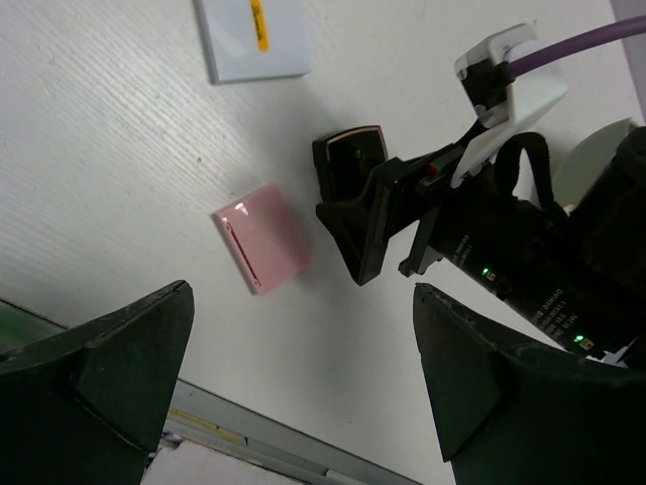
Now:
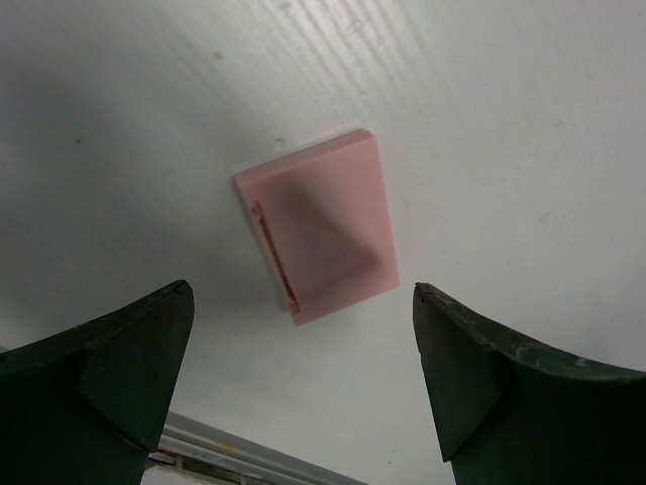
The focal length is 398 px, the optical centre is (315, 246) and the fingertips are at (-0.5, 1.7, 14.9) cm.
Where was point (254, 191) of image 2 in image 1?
[226, 217]
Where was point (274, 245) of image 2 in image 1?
[240, 246]
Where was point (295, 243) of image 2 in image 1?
[251, 244]
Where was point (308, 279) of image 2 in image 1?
[262, 265]
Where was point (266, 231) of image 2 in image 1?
[236, 240]
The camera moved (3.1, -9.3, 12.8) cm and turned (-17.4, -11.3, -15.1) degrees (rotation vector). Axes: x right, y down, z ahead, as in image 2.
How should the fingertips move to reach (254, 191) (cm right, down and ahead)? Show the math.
Match in image 1: (226, 217)
Lens distortion: small
Without the rotation = (226, 217) rotated by (17.4, 11.3, 15.1) degrees = (330, 78)
Shift in y = 78 - 191 = -113 px
Pixels from centre = 78 - 246 = -168 px
Depth = (focal length * move down - pixels from centre * move ahead) / shift = (398 * (-9.3) - (-168) * 12.8) / (-113) = (-3701.4 - (-2150.4)) / (-113) = -1551 / (-113) = 13.7 cm
Right of the camera = (x - centre x) * depth / focal length = (254 - 315) * 13.7 / 398 = -2.1 cm
Down from the camera = (y - centre y) * depth / focal length = (191 - 246) * 13.7 / 398 = -1.9 cm
Offset = (right, down, depth) - fingertips = (-2.1, -1.9, 13.7) - (-0.5, 1.7, 14.9) = (-1.6, -3.6, -1.2) cm
Would closing now pinch that exact spot? no
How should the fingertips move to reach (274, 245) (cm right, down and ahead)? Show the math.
Match in image 1: (240, 246)
Lens distortion: small
Without the rotation = (240, 246) rotated by (17.4, 11.3, 15.1) degrees = (336, 113)
Shift in y = 113 - 245 = -132 px
Pixels from centre = 113 - 246 = -133 px
Depth = (focal length * move down - pixels from centre * move ahead) / shift = (398 * (-9.3) - (-133) * 12.8) / (-132) = (-3701.4 - (-1702.4)) / (-132) = -1999 / (-132) = 15.1 cm
Right of the camera = (x - centre x) * depth / focal length = (274 - 315) * 15.1 / 398 = -1.6 cm
Down from the camera = (y - centre y) * depth / focal length = (245 - 246) * 15.1 / 398 = 0.0 cm
Offset = (right, down, depth) - fingertips = (-1.6, 0.0, 15.1) - (-0.5, 1.7, 14.9) = (-1.1, -1.7, 0.2) cm
Would closing now pinch that exact spot? maybe
